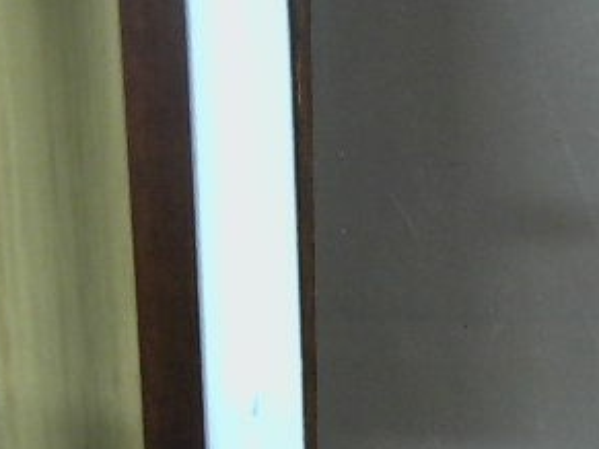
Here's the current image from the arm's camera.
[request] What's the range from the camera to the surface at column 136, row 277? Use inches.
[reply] Looks like 6.3in.
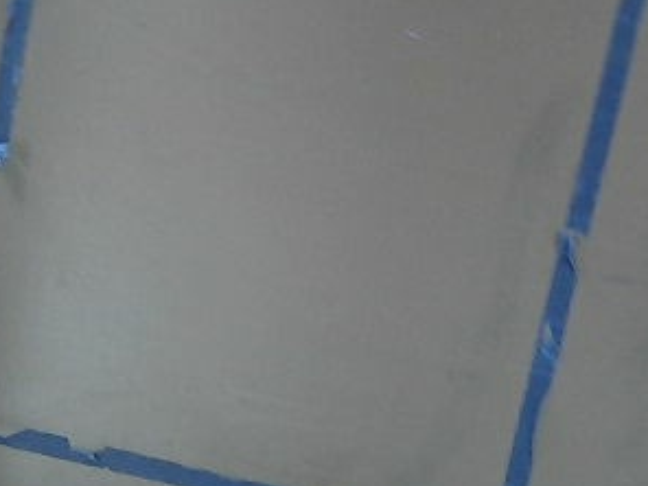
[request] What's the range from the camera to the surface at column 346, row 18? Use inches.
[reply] Looks like 16.8in.
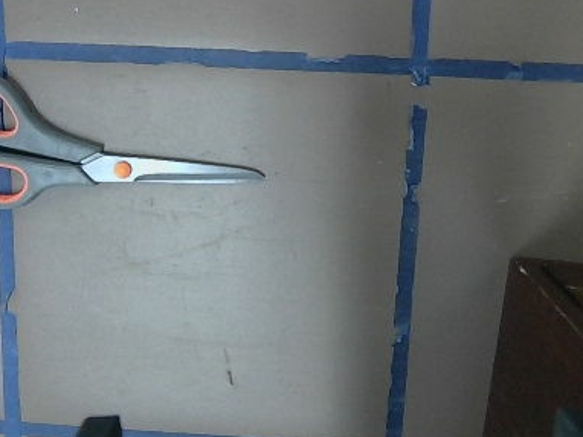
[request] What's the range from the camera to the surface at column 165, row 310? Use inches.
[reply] Looks like 17.0in.
